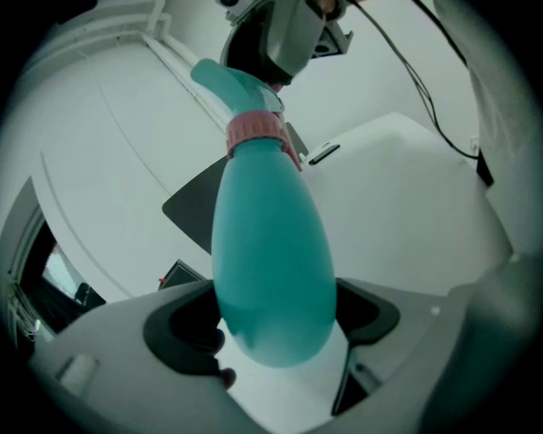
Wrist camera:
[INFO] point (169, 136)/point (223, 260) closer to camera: point (223, 260)
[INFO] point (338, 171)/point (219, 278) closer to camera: point (219, 278)
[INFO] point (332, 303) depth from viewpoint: 7.3 cm
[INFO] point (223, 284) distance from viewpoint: 7.0 cm
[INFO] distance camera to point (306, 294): 6.4 cm
